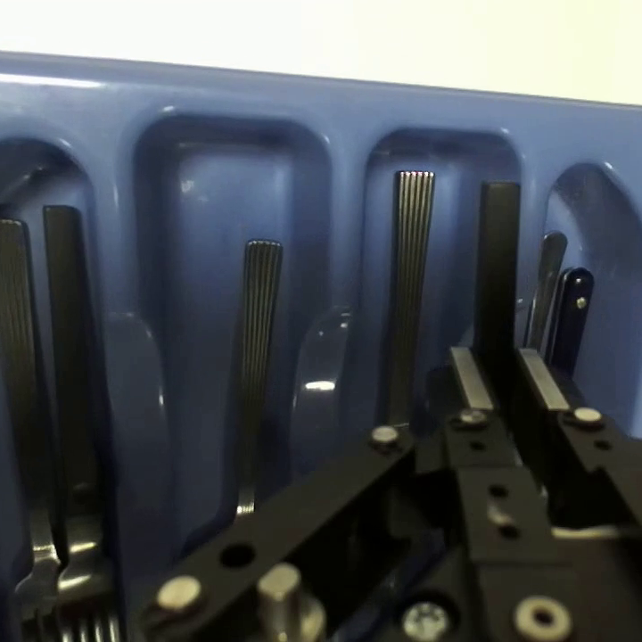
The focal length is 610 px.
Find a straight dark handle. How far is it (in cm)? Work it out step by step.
Location: (71, 319)
Opposite edges: (64, 206), (84, 511)
Size in the image = √((84 - 64)² + (511 - 206)²) = 306 px
Real size ≈ 10.9 cm
Depth = focal length × real size / size in the image = 610 × 10.9 / 306 = 21.7 cm
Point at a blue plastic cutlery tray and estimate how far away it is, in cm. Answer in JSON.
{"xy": [202, 159], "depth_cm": 21.1}
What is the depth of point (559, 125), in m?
0.205
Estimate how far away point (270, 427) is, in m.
0.245
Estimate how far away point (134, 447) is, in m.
0.225
